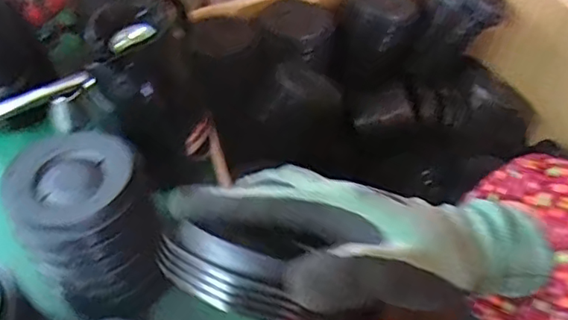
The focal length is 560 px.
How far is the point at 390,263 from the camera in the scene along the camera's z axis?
0.839 ft

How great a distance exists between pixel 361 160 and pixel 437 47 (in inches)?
9.23

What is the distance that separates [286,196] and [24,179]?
0.311 metres

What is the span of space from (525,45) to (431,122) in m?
0.204

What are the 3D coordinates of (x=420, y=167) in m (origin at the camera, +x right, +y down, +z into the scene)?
(0.229, 0.012, 0.941)

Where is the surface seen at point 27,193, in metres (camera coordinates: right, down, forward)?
(-0.228, 0.030, 0.485)

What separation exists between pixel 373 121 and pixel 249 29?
25.3 cm

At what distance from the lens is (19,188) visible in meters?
0.488

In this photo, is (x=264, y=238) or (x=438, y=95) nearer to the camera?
(x=264, y=238)

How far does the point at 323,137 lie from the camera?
36.48 inches

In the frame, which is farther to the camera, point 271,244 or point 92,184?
point 92,184

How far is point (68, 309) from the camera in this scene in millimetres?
559

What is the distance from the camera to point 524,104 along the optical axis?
97.4 cm

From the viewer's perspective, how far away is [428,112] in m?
0.957

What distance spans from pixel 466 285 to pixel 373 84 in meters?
0.676

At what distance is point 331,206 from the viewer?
0.957 ft

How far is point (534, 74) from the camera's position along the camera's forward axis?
0.958 metres

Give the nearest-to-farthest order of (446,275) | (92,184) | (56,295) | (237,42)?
(446,275) → (92,184) → (56,295) → (237,42)

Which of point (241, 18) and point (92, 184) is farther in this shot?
point (241, 18)

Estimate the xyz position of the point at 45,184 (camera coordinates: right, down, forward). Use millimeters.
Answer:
(-215, 22, 494)

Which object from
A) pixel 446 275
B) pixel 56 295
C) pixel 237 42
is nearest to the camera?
pixel 446 275

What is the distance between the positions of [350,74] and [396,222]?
2.124 ft

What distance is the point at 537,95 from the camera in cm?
96.3
